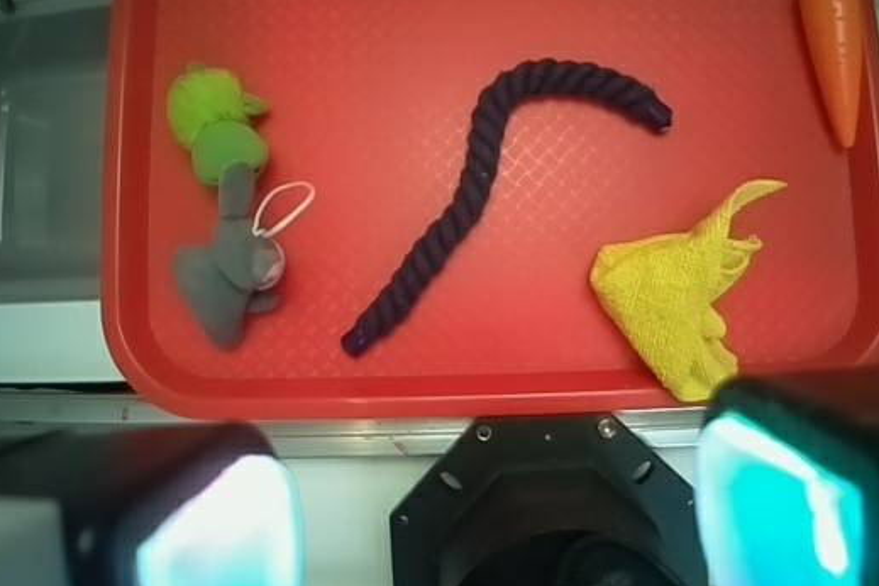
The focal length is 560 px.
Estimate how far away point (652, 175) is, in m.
0.29
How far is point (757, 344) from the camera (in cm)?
28.4
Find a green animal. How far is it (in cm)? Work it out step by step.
Pixel: (217, 127)
Edges: (170, 125), (251, 122)
Size in the image = √((251 − 170)² + (125 − 122)²) = 81 px
Physical size ≈ 4.0 cm
Distance from the camera = focal length × physical size ÷ size in the image = 560 × 4.0 ÷ 81 = 27.7 cm
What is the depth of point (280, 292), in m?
0.28
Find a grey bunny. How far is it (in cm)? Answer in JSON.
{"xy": [226, 271], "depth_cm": 25.6}
